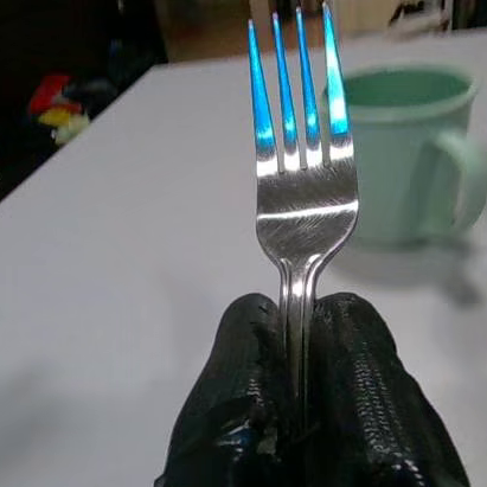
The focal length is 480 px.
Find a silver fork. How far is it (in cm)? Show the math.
Location: (307, 213)
Edge pixels: (256, 221), (355, 217)
Size in pixels = sqrt((355 - 256)^2 + (221 - 217)^2) = 99 px
Actual size: about 2.3 cm
Depth = focal length * actual size / size in pixels = 480 * 2.3 / 99 = 11.2 cm
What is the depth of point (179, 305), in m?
0.259
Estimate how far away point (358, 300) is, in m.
0.088
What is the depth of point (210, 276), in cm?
27.4
